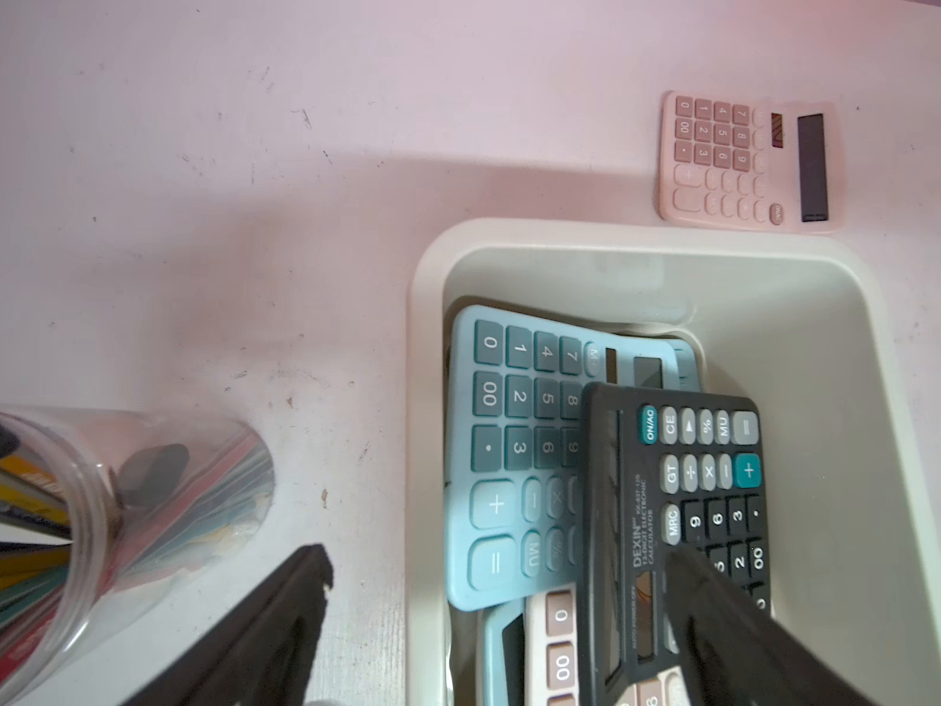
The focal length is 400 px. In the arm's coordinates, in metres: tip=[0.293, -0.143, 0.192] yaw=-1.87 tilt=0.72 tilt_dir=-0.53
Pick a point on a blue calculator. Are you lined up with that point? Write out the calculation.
Blue calculator: at (513, 452)
Spot straight below the gripper: (461, 521)
Error right in the image ≈ 0.023 m
Error up in the image ≈ 0.025 m
Image right, in the arm's axes = (cos(yaw), sin(yaw)) = (cos(-1.87), sin(-1.87)) = (-0.295, -0.956)
Image up, in the arm's axes = (-sin(yaw), cos(yaw)) = (0.956, -0.295)
Move = error right × image right + error up × image up = 0.023 × (-0.295, -0.956) + 0.025 × (0.956, -0.295) = (0.017, -0.029) m
New position = tip + move = (0.293, -0.143) + (0.017, -0.029) = (0.310, -0.172) m
Length of the move = √(0.017² + (-0.029)²) = 0.034 m
Lined up (within 0.02 m)? 0.034 ≥ 0.02, so no
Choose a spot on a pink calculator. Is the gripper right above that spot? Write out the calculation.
Pink calculator: at (746, 163)
Spot straight below the gripper: (461, 521)
Error right in the image ≈ 0.251 m
Error up in the image ≈ 0.246 m
Image right, in the arm's axes = (cos(yaw), sin(yaw)) = (cos(-1.87), sin(-1.87)) = (-0.295, -0.956)
Image up, in the arm's axes = (-sin(yaw), cos(yaw)) = (0.956, -0.295)
Move = error right × image right + error up × image up = 0.251 × (-0.295, -0.956) + 0.246 × (0.956, -0.295) = (0.161, -0.313) m
New position = tip + move = (0.293, -0.143) + (0.161, -0.313) = (0.454, -0.456) m
Length of the move = √(0.161² + (-0.313)²) = 0.352 m
Lined up (within 0.02 m)? 0.352 ≥ 0.02, so no
